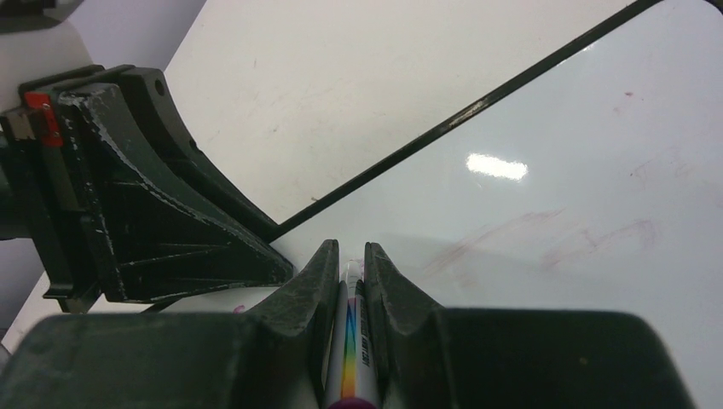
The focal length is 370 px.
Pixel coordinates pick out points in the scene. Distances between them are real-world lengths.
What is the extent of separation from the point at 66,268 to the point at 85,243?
1.2cm

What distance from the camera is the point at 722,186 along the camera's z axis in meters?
0.159

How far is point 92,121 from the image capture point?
13.1 cm

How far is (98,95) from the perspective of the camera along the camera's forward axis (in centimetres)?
13.4

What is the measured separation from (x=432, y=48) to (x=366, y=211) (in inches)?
12.18

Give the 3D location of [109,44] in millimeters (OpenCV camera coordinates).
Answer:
(-398, -255, 584)

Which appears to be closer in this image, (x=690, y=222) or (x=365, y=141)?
(x=690, y=222)

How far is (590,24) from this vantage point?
0.370 meters

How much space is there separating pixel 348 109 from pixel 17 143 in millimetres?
341

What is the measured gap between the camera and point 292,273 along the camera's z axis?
7.80 inches

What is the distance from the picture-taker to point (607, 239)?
0.565ft

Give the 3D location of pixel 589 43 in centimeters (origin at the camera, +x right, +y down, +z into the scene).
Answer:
(9.9, -6.9, 15.7)

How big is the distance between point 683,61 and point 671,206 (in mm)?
62

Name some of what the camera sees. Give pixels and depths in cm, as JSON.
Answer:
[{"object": "marker", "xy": [353, 358], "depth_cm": 7.8}]

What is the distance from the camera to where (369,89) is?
1.439ft

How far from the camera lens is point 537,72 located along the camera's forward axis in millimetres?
164

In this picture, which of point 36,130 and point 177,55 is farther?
point 177,55

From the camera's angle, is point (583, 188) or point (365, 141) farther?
point (365, 141)
